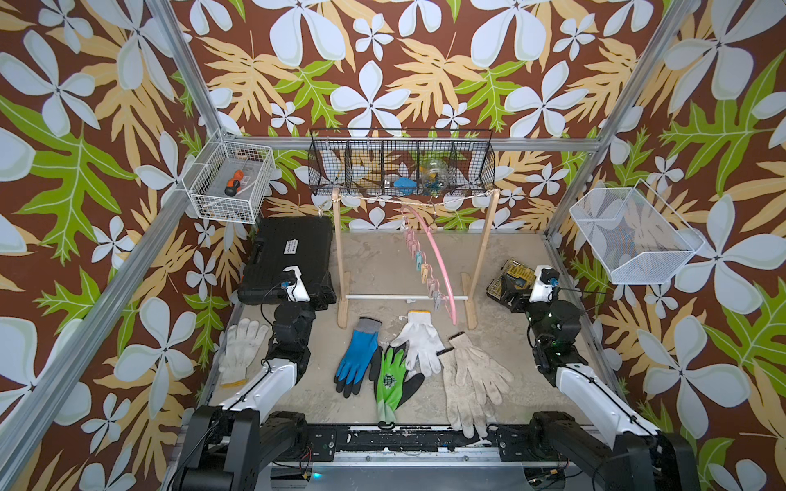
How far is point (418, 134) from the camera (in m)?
0.942
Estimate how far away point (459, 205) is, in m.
1.176
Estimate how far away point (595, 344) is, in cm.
98.1
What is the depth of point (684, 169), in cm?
69.2
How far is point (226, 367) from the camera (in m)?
0.877
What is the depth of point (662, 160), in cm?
74.7
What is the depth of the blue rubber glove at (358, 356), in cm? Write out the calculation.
Endpoints: (342, 394), (374, 319)
True span ~ 23.3 cm
Span in the image = sqrt((374 - 342)**2 + (394 - 319)**2) = 82 px
Focal length ~ 300 px
Distance = focal length * true span / span in the image = 300 * 23.3 / 82 = 85.2 cm
